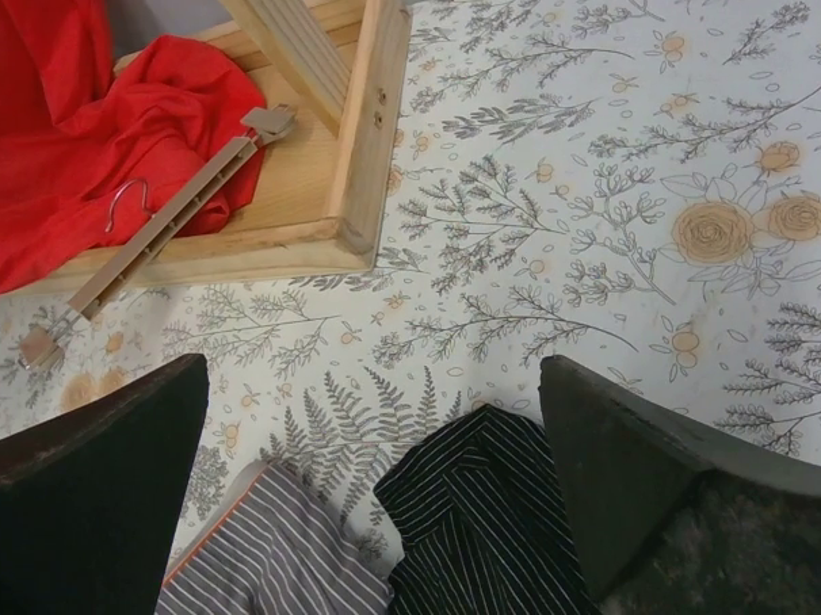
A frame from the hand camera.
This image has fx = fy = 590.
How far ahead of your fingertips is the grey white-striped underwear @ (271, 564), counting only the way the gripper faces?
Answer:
0.014 m.
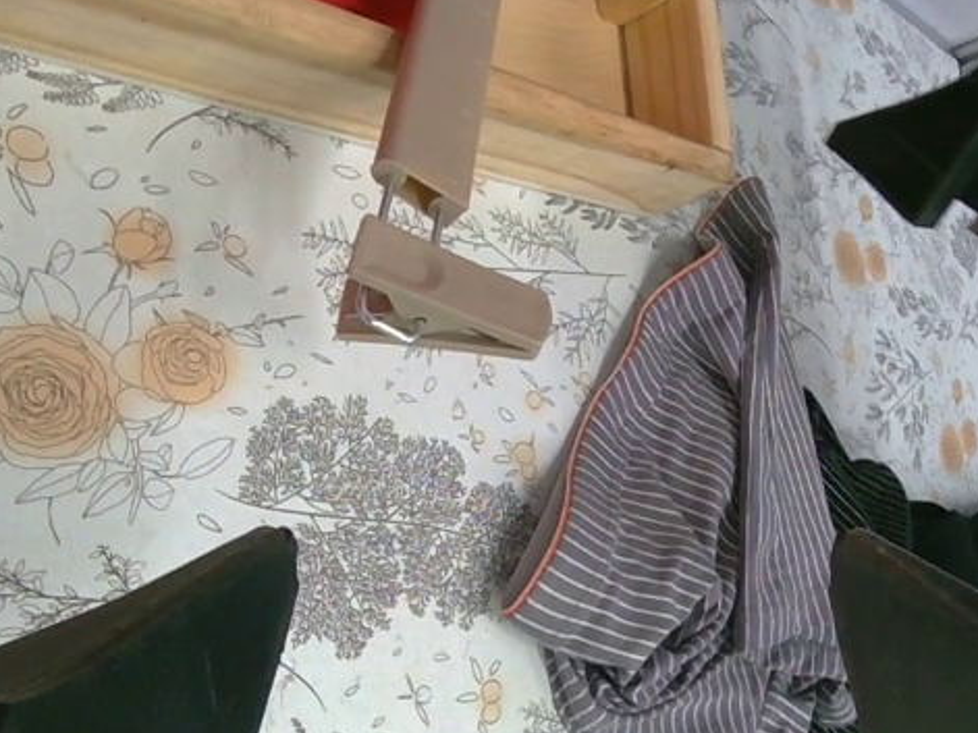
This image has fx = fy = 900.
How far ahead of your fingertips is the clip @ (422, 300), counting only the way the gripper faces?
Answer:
0.091 m.
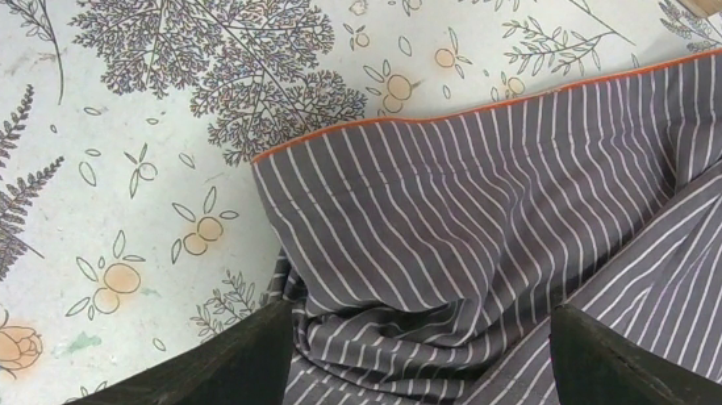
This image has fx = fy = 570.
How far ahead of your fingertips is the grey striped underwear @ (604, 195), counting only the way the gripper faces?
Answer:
0.089 m.
